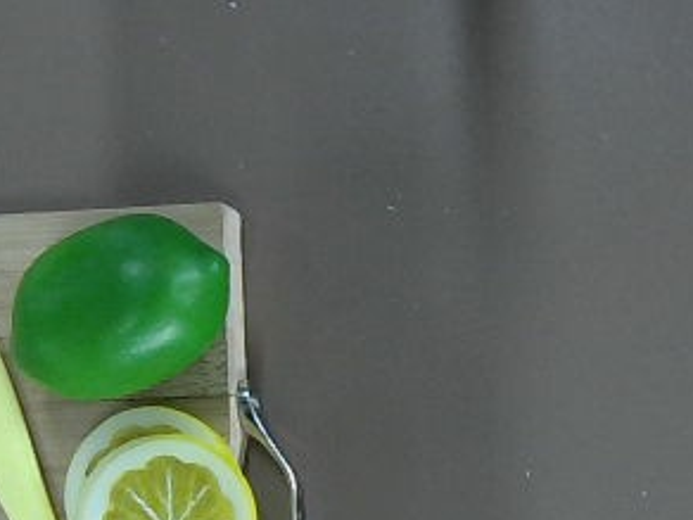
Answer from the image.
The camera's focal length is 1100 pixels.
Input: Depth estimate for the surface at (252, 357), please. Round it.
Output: 0.38 metres
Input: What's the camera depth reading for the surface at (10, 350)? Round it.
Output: 0.35 metres
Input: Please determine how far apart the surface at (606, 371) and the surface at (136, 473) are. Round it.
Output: 0.16 metres
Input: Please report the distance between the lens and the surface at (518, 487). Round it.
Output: 0.36 metres
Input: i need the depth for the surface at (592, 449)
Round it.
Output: 0.36 metres
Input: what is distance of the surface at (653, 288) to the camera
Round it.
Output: 0.36 metres
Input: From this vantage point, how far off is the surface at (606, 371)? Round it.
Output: 0.36 metres
